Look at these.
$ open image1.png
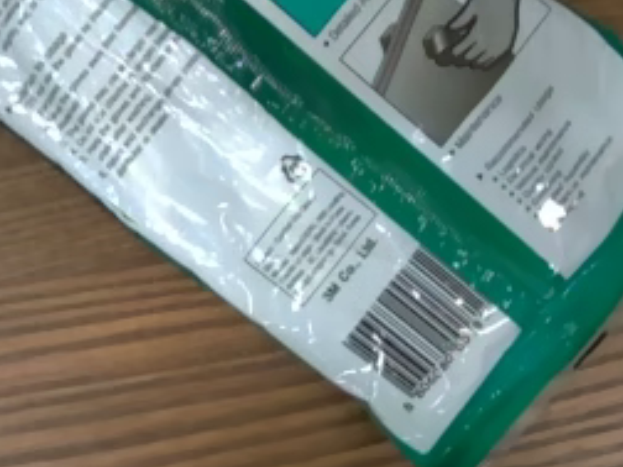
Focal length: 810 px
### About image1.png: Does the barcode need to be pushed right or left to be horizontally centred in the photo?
Left.

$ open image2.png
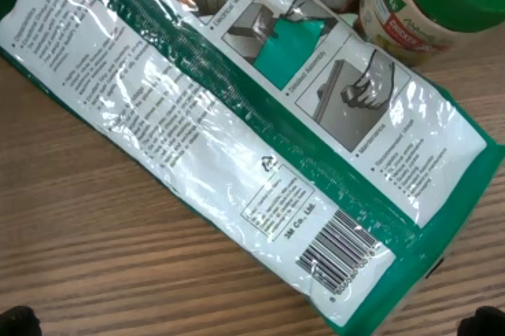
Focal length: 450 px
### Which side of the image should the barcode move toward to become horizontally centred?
Left.

